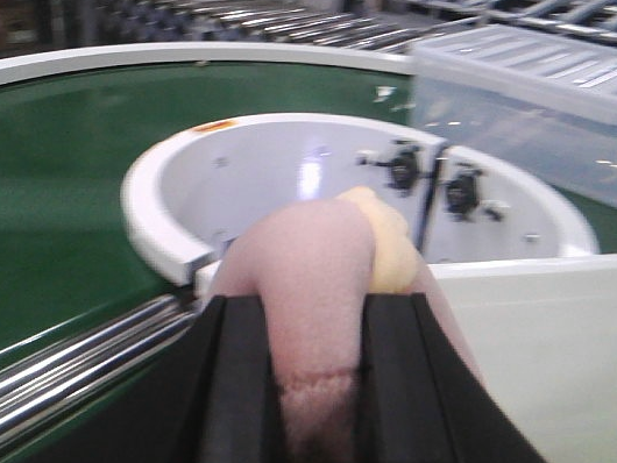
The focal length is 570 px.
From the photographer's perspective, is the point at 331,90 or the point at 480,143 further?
the point at 331,90

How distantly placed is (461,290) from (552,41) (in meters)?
1.082

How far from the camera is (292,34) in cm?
214.1

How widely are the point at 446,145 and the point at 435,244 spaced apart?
7.39 inches

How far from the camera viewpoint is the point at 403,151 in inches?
41.73

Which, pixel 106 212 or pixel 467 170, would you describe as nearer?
pixel 106 212

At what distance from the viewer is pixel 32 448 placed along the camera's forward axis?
0.480 metres

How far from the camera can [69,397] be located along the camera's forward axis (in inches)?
20.76

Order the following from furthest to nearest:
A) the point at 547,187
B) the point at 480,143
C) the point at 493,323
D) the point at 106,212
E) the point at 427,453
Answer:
the point at 480,143
the point at 547,187
the point at 106,212
the point at 493,323
the point at 427,453

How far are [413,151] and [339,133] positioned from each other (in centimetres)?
14.4

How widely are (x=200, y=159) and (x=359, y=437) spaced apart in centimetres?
91.1

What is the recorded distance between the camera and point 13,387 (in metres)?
0.532

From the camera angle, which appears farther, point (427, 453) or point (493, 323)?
point (493, 323)

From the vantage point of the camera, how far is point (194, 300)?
2.129ft

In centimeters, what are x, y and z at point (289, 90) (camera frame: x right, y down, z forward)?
(-4.6, -33.4, 134.3)

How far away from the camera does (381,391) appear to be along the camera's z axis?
0.092m

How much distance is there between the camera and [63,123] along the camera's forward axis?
1.072m

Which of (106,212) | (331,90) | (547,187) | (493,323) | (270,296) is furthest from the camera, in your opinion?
(331,90)

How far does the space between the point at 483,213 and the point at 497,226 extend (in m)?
0.033

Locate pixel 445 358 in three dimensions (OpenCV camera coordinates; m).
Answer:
(0.023, 0.022, 0.101)

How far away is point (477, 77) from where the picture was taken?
1021 millimetres

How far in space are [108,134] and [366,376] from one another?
3.375 feet

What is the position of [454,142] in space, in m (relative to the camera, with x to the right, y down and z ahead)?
(0.285, -0.174, 1.117)
